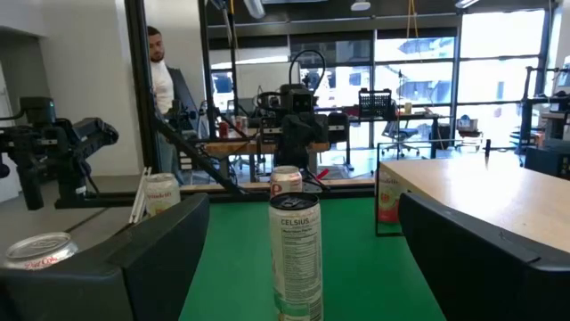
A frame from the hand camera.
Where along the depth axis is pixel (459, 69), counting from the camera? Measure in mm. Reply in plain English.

Along the camera's viewing axis, pixel (459, 69) is 4203mm out.

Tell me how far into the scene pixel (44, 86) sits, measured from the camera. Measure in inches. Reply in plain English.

The distance from the camera to pixel (44, 86) is 142.9in.

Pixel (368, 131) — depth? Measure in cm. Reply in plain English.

Pixel (368, 131) has a depth from the camera of 404.8cm.

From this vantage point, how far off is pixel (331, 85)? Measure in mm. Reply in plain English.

The depth of pixel (331, 85) is 4313mm.

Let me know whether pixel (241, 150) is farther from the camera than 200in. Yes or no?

No.

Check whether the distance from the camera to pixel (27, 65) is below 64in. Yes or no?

No.

